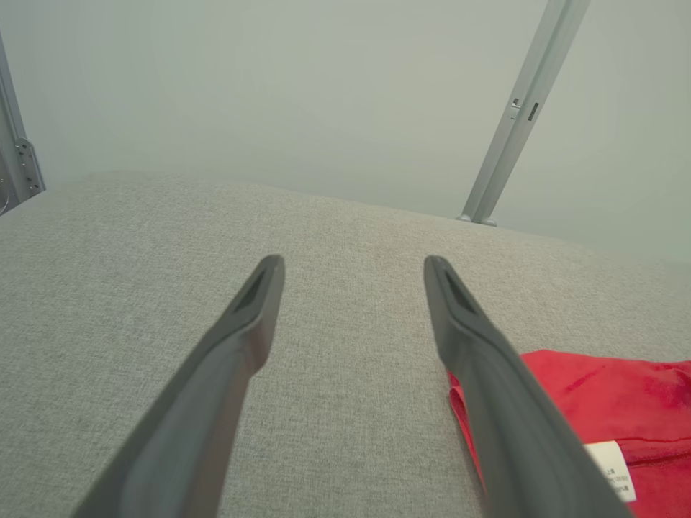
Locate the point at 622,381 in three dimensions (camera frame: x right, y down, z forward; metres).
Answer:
(0.201, 0.089, 0.251)

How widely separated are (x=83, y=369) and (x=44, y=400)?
0.02 metres

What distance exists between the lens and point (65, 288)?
10.15 inches

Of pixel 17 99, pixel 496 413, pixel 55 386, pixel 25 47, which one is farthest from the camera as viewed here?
pixel 17 99

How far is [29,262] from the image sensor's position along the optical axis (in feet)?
0.91

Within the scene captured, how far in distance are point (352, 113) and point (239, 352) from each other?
2.231ft

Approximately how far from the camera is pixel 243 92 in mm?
658

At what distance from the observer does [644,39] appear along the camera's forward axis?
0.60 m

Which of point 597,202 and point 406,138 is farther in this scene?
point 597,202

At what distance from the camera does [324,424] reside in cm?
21.1

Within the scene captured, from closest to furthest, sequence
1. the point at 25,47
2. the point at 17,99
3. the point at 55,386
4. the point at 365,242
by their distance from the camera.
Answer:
the point at 55,386, the point at 365,242, the point at 25,47, the point at 17,99

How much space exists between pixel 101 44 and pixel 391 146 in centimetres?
57.6

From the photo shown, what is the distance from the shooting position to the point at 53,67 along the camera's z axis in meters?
0.63

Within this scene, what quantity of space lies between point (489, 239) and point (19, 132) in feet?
3.07

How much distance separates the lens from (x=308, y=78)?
644 millimetres

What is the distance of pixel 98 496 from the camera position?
1.96 inches

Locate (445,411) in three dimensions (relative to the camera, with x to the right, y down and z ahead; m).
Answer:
(0.065, 0.100, 0.231)

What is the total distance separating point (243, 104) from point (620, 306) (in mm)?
674

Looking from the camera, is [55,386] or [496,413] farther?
[55,386]

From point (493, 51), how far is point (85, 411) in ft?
2.46

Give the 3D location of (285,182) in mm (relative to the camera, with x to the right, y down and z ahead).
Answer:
(-130, -168, 761)

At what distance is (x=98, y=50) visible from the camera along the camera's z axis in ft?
2.01
